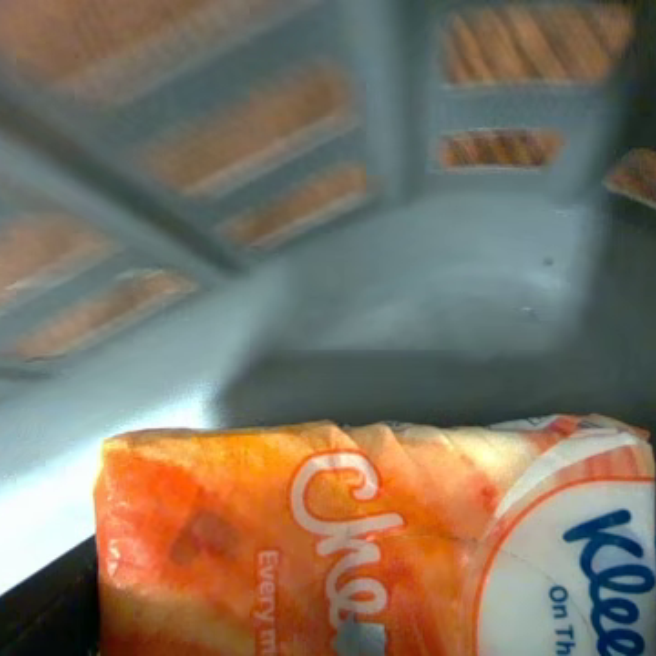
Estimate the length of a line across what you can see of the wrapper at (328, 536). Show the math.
Physical span ~ 6.4 cm
Endpoints: (97, 539), (653, 534)
Span in the image = sqrt((653 - 97)**2 + (539 - 534)**2) = 556 px
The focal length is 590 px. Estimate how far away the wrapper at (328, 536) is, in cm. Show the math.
Depth = focal length * physical span / span in the image = 590 * 6.4 / 556 = 6.8 cm
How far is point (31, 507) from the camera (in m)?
0.107
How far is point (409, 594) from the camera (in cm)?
6.8
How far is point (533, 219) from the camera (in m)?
0.098
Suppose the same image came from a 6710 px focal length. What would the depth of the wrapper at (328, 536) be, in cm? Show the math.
Depth = focal length * physical span / span in the image = 6710 * 6.4 / 556 = 77.2 cm
